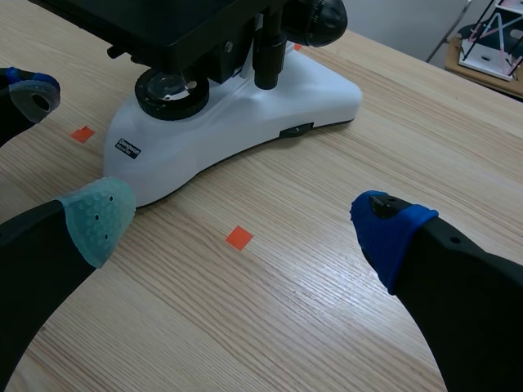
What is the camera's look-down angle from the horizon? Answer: 59 degrees
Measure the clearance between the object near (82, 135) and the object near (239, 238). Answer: 7.7 inches
